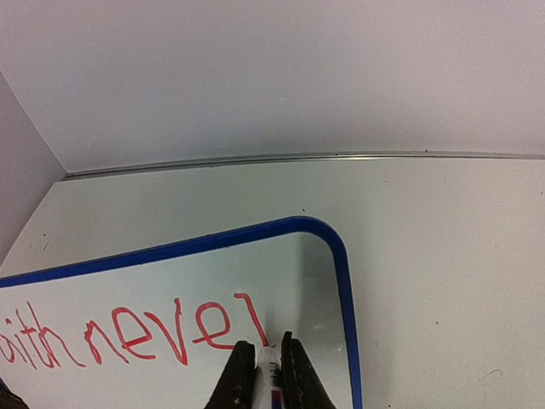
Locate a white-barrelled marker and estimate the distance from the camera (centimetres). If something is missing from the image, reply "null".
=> column 269, row 375, 7.6 centimeters
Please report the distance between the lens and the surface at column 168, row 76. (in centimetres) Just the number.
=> 42.3
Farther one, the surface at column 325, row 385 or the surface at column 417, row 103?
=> surface at column 417, row 103
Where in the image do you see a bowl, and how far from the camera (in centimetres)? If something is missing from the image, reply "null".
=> null
